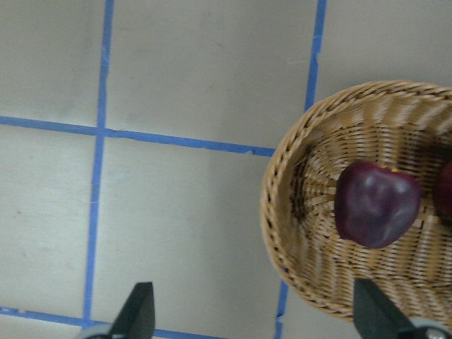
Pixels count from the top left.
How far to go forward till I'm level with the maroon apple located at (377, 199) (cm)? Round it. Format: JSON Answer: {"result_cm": 15}
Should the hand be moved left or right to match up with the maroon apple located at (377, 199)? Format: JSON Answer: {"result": "right"}
